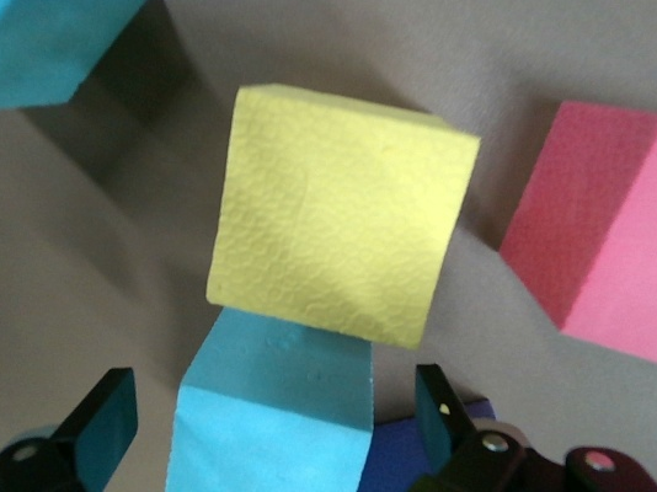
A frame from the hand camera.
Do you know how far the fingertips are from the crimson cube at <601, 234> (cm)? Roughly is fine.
~11 centimeters
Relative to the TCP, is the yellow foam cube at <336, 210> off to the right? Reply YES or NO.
YES
